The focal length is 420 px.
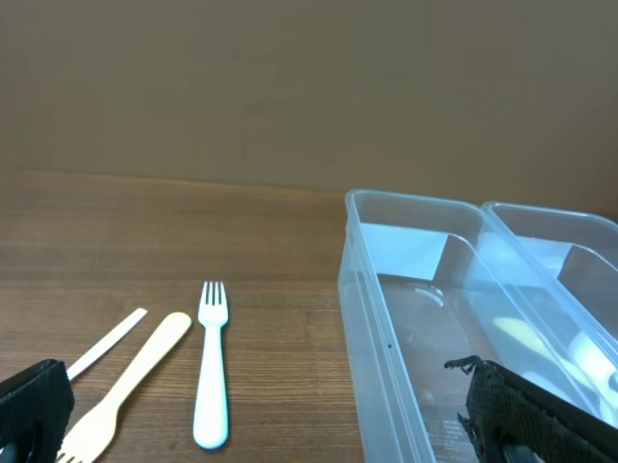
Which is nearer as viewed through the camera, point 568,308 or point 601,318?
point 568,308

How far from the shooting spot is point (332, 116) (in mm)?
581

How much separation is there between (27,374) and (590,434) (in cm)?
9.9

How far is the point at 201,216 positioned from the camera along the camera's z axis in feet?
1.676

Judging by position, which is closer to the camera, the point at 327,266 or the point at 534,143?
the point at 327,266

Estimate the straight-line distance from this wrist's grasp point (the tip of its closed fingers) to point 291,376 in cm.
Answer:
23.7

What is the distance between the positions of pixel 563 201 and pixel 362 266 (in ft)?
1.825

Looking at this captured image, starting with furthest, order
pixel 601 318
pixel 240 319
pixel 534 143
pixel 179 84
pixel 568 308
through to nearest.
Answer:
pixel 534 143 > pixel 179 84 > pixel 601 318 > pixel 240 319 > pixel 568 308

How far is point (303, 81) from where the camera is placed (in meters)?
0.550

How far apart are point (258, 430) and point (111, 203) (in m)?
0.355

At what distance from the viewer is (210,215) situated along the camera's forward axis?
1.698ft

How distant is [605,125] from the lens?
2.128ft

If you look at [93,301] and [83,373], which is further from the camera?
[93,301]

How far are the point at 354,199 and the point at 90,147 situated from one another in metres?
0.387

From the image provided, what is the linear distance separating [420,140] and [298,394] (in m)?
0.434

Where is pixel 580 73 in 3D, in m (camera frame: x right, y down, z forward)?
(0.368, -0.215, 0.601)

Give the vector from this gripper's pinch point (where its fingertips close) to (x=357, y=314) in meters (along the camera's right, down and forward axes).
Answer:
(0.046, 0.030, 0.231)

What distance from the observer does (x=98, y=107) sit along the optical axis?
527 mm

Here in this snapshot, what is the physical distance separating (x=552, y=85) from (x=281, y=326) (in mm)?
517

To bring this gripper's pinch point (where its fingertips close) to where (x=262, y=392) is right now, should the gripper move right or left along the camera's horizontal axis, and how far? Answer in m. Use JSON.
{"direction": "left", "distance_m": 0.025}

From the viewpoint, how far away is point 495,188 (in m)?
0.680

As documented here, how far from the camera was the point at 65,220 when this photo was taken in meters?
0.454

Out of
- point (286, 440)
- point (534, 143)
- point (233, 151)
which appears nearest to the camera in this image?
point (286, 440)

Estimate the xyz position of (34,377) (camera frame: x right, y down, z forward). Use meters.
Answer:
(-0.055, 0.029, 0.078)

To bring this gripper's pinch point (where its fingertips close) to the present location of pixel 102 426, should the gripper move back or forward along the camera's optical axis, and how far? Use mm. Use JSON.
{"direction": "forward", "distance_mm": 155}

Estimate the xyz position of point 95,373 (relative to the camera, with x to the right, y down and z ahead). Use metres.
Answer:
(-0.153, 0.102, 0.286)

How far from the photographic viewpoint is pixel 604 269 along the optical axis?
1.394 ft
